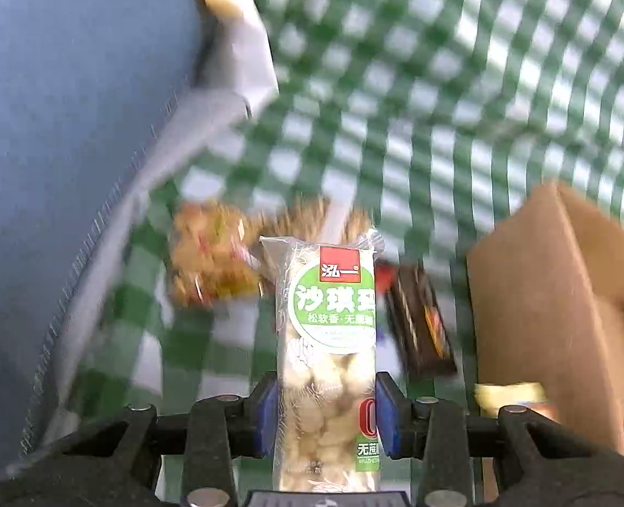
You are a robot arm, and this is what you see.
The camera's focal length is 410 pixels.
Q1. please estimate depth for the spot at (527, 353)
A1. 27.9 cm.

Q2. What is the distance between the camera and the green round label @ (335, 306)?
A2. That's 14.8 cm.

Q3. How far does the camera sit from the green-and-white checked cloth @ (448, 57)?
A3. Estimated at 44.0 cm.

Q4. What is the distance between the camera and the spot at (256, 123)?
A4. 40.5 cm.

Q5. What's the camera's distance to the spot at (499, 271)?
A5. Around 35.0 cm.

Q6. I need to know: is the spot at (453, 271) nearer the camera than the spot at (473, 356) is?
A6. No

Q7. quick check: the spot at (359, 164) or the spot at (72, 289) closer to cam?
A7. The spot at (72, 289) is closer to the camera.

